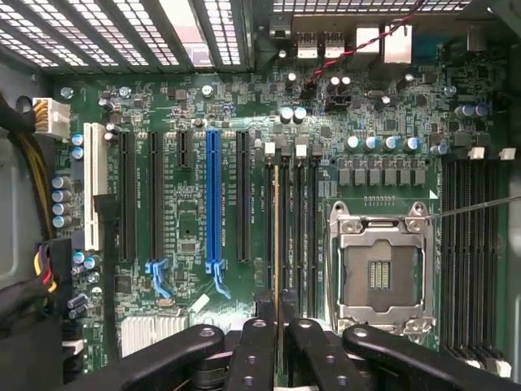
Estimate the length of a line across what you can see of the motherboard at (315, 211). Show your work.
True span: about 28.6 cm
Edges: (55, 225), (465, 204)
Apparent span = sqrt((465 - 55)^2 + (225 - 204)^2) = 411 px
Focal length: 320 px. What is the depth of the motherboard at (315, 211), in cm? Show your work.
Depth = focal length * true span / apparent span = 320 * 28.6 / 411 = 22.3 cm
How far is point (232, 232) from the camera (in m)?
0.228
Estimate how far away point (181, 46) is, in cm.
18.9
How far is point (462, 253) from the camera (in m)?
0.223
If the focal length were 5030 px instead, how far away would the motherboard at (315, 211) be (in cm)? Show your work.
Depth = focal length * true span / apparent span = 5030 * 28.6 / 411 = 350.0 cm
